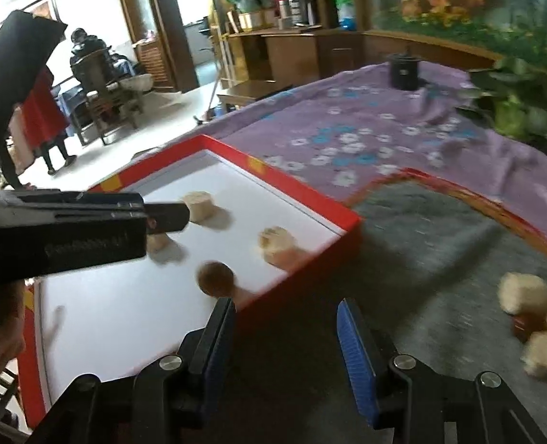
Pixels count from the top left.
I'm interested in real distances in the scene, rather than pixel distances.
point [85, 215] → point [414, 266] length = 198 mm
the brown round fruit @ [214, 278] compared to the grey mat @ [423, 237], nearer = the brown round fruit
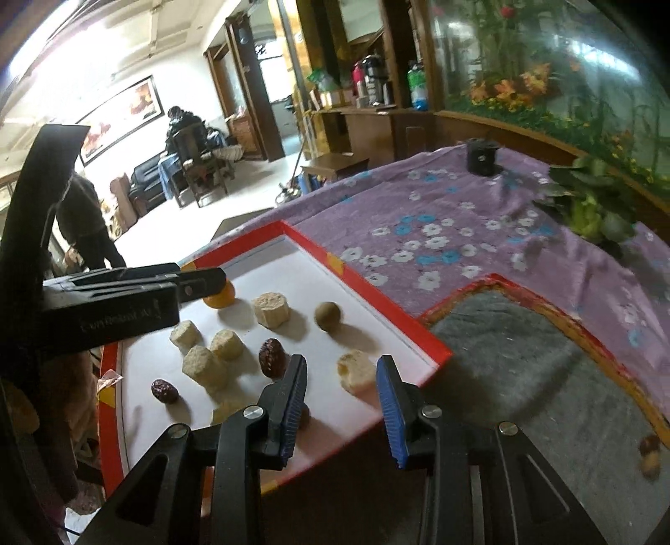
the round brownish fruit @ [328, 315] → the red-rimmed tray @ [368, 296] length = 37 mm
the round brownish fruit @ [328, 315] compared to point [259, 113], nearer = the round brownish fruit @ [328, 315]
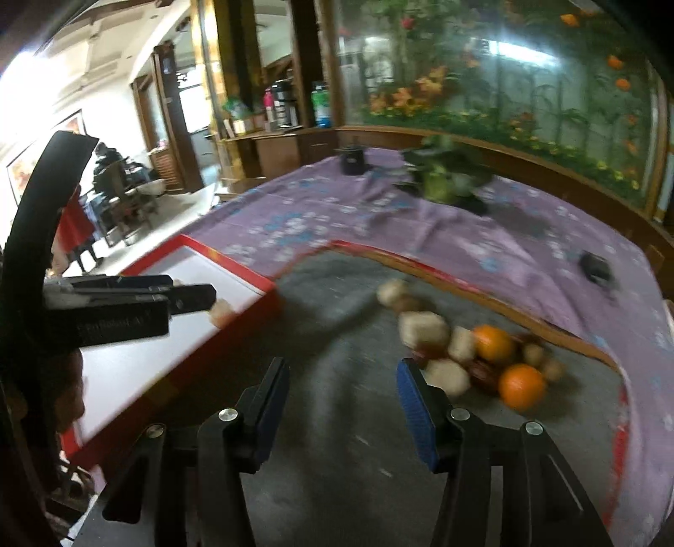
the grey mat @ [337, 303] → point [202, 117] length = 4775 mm
point [269, 208] compared to point [373, 323], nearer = point [373, 323]
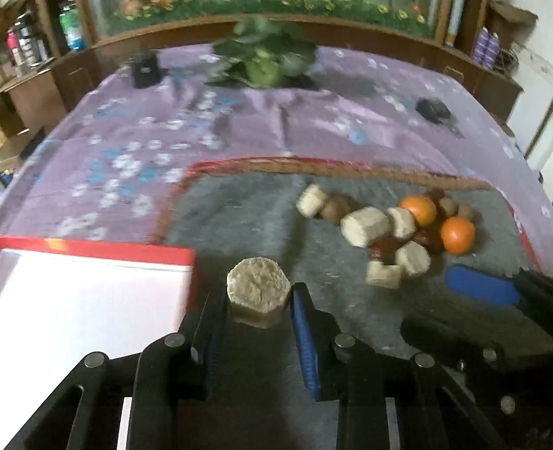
the red box @ [95, 249] → the beige hexagonal cake @ [258, 291] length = 145 mm
the green plant @ [267, 56] compared to the beige hexagonal cake @ [258, 291], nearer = the beige hexagonal cake
